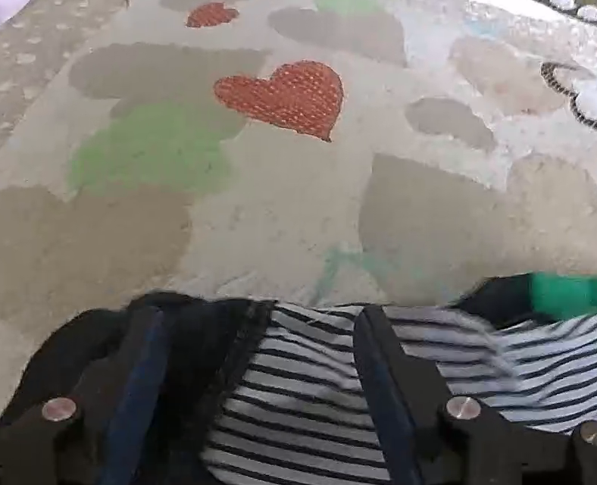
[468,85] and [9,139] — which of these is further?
[468,85]

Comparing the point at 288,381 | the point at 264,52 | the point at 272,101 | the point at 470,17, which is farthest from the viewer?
the point at 470,17

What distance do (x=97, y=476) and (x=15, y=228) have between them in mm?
186

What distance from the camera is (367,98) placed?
0.315 meters

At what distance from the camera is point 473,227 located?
0.248 meters

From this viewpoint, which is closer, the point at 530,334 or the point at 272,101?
the point at 530,334

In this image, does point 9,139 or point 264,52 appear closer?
point 9,139

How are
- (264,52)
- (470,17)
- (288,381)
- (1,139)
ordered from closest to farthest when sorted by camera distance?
(288,381)
(1,139)
(264,52)
(470,17)

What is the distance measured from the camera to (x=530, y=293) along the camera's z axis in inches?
7.88

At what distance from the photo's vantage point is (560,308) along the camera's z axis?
19.9 cm

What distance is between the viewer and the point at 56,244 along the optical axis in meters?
0.205

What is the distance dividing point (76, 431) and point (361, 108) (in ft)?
0.912

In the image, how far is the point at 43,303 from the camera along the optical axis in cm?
18.3

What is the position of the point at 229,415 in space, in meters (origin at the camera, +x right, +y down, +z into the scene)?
(-0.022, 0.059, 0.150)

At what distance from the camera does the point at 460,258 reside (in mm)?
233

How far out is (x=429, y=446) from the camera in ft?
0.248

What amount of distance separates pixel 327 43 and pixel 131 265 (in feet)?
0.814

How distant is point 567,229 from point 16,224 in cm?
31.6

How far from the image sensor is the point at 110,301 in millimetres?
191

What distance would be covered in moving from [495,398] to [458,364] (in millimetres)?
23

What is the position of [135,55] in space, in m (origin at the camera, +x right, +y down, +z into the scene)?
(-0.123, -0.141, 0.319)

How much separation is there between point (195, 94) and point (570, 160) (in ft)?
0.916

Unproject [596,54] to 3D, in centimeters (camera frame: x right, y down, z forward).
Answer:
(38.3, -22.2, 46.6)
